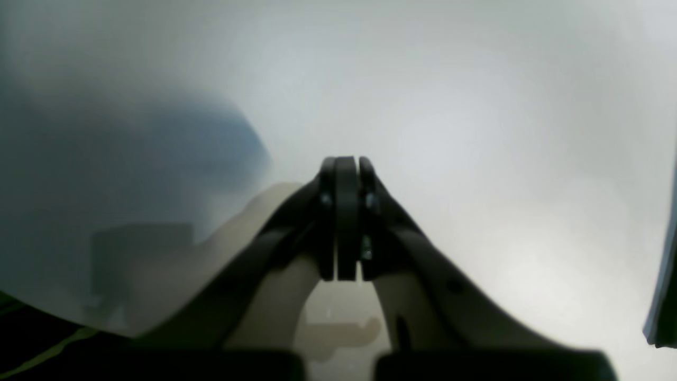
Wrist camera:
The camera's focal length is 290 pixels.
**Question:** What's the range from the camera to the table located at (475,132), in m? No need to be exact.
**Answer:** 0.16 metres.

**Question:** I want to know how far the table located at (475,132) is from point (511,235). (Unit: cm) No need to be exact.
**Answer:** 6 centimetres.

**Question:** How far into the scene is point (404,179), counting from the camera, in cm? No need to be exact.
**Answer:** 16 centimetres.

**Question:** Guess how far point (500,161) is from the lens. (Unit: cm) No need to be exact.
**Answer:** 16 centimetres.

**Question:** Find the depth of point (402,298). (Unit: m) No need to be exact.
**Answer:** 0.08 metres.

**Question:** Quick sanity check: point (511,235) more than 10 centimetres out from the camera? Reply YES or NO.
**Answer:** YES.

